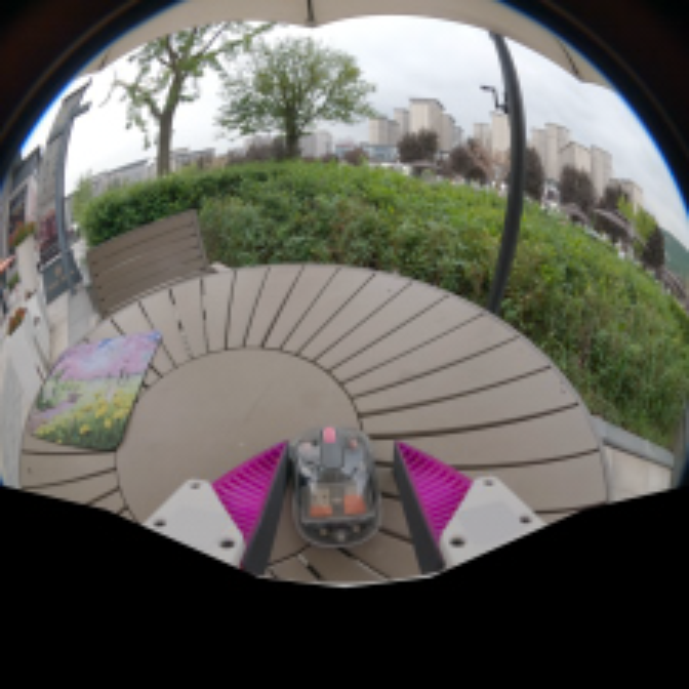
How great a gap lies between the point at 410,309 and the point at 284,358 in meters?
0.211

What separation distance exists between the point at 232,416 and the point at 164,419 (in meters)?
0.078

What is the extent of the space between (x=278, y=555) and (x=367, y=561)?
61mm

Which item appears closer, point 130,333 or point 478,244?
point 130,333

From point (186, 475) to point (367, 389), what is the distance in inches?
7.63

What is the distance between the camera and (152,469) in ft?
0.567

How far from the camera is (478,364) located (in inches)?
11.99

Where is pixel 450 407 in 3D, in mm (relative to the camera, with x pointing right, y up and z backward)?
(106, -64, -250)

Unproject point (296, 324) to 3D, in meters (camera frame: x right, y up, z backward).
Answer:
(-0.065, 0.026, -0.363)

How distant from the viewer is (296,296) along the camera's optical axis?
428 millimetres

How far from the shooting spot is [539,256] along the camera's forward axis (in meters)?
1.212

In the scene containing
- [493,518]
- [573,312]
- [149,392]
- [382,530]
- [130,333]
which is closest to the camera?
[493,518]

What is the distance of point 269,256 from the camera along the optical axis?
222.8 centimetres

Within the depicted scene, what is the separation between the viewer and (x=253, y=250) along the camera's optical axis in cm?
222.3

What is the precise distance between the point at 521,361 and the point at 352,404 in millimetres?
241

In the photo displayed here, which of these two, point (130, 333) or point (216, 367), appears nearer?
point (216, 367)

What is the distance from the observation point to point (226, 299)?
1.378 feet

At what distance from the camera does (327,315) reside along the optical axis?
0.383 m

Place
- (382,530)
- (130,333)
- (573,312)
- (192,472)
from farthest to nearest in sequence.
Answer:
(573,312), (130,333), (192,472), (382,530)

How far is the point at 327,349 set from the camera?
0.322 m

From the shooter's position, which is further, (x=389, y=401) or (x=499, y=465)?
(x=389, y=401)

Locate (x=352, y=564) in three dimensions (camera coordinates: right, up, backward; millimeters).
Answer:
(5, -148, -134)

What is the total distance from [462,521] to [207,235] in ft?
9.665
